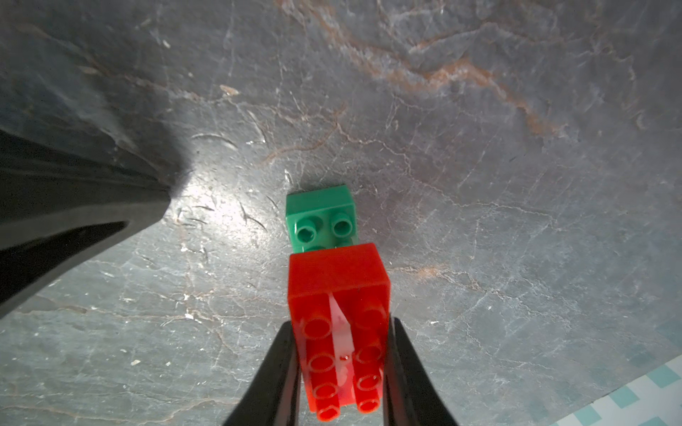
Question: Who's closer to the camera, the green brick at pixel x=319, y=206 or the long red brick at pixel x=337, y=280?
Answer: The long red brick.

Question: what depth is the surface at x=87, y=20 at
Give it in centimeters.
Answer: Estimated at 8.0 centimeters.

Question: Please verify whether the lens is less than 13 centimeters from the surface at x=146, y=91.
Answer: Yes

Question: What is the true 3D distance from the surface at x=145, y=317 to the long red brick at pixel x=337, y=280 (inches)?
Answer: I get 5.4 inches.

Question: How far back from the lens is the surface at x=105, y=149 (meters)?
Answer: Approximately 0.098 meters.

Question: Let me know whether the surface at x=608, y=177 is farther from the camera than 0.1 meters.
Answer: Yes

